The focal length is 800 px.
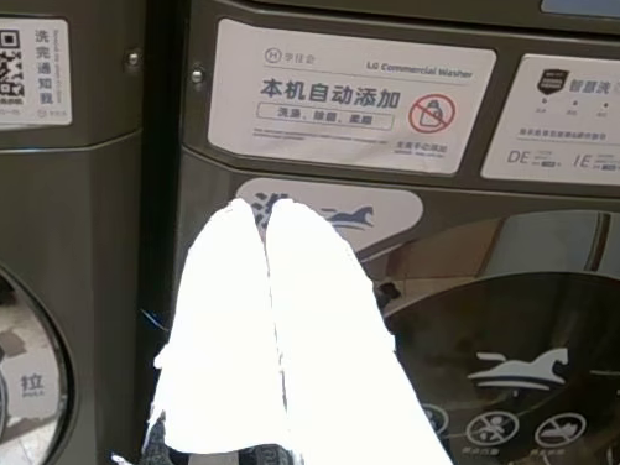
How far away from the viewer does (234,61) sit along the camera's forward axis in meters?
0.576

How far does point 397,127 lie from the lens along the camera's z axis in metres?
0.616

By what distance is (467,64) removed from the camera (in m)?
0.586

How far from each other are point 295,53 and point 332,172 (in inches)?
4.25

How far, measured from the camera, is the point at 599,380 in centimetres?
86.5

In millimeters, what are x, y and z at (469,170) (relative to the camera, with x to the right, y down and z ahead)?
(119, -47, 648)

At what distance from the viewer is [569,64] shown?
595mm

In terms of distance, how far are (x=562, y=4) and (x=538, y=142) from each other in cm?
11.1

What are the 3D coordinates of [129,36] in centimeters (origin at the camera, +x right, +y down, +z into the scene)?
(-13.6, -14.5, 58.6)

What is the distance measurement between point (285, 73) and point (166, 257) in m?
0.245

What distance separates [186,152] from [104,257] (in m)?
0.140

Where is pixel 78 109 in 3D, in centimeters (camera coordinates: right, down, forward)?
(-18.0, -9.4, 60.1)

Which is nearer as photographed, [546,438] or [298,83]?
[298,83]

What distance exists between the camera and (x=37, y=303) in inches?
28.40

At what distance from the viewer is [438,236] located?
2.276 feet

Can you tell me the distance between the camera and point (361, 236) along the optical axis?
682 mm

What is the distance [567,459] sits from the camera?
944mm

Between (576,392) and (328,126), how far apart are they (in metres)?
0.441

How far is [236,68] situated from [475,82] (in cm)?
17.0
